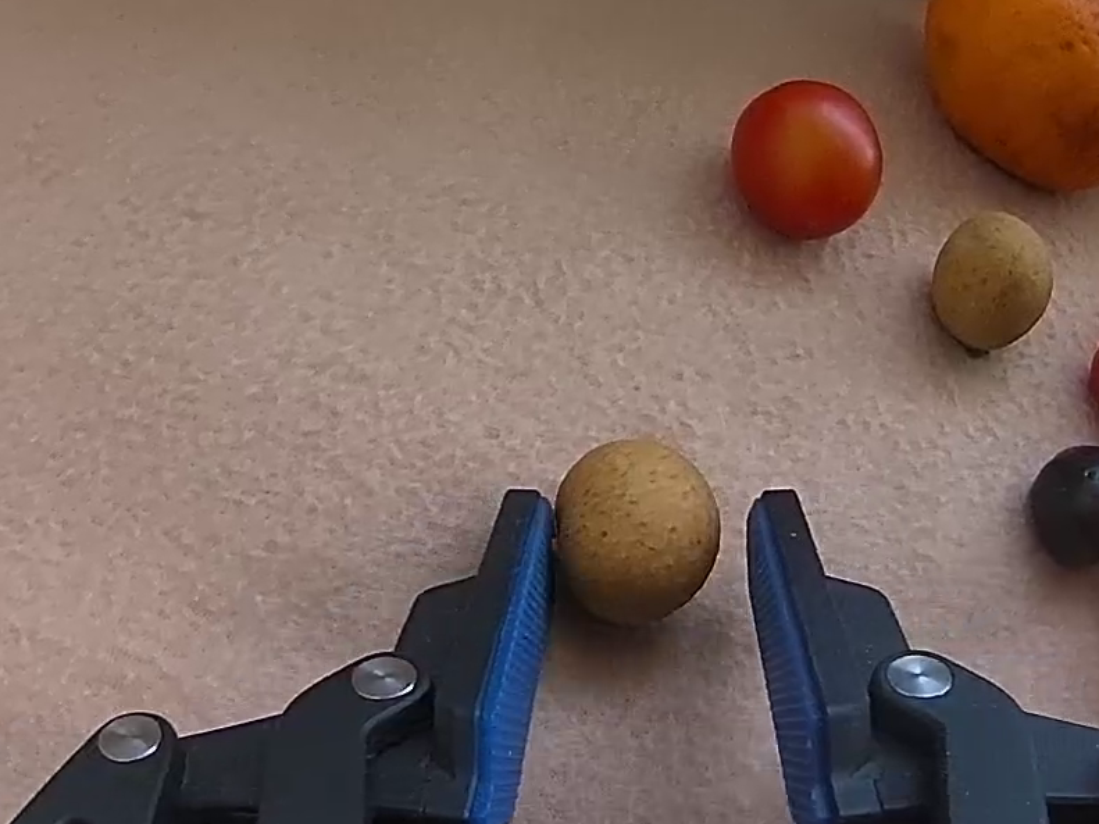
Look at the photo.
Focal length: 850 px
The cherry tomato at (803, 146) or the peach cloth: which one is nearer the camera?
The peach cloth.
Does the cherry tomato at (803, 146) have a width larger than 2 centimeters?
Yes.
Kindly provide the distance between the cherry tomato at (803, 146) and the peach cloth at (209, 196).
Roughly 11 centimeters.
